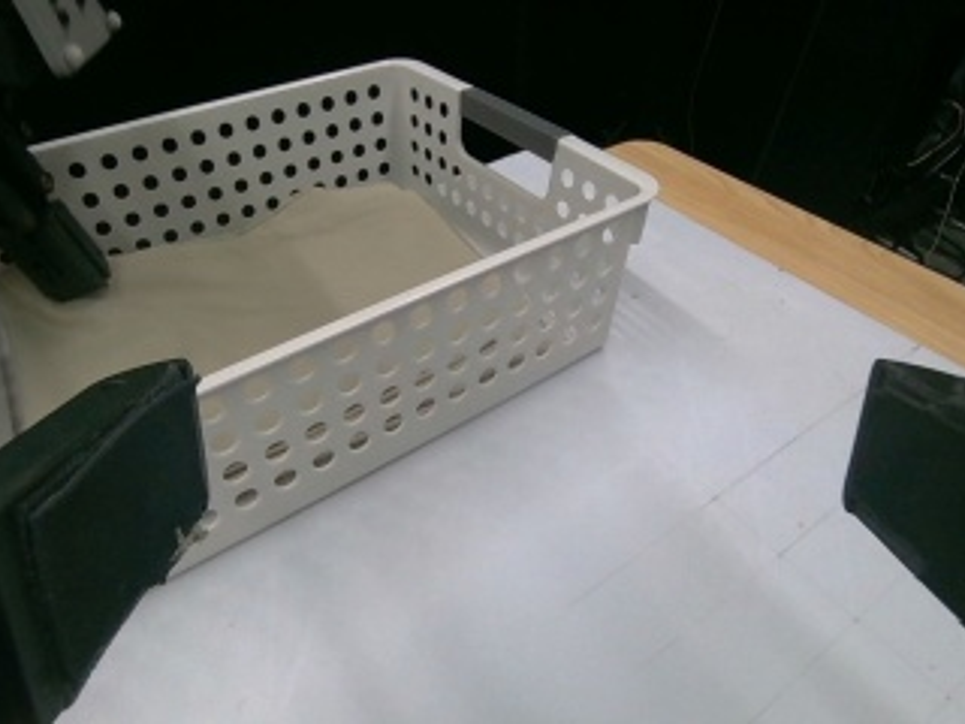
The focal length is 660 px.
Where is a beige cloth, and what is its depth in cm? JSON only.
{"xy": [206, 300], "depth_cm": 33.4}
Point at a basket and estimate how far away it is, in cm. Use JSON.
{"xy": [330, 402], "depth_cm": 22.4}
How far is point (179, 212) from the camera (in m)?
0.357
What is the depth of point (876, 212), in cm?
148.7
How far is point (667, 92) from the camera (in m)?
1.281
